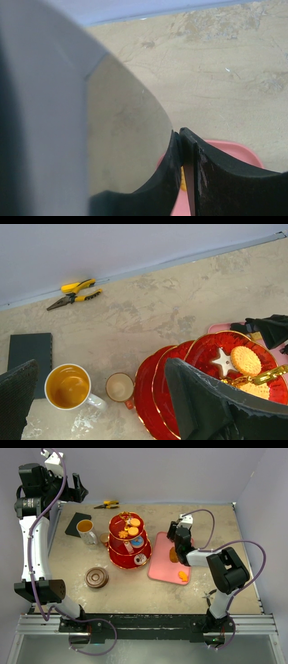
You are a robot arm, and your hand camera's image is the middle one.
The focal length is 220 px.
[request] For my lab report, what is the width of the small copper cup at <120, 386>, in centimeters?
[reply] Probably around 6.5 centimeters.
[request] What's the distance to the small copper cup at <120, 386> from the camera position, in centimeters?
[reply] Close to 52.2 centimeters.
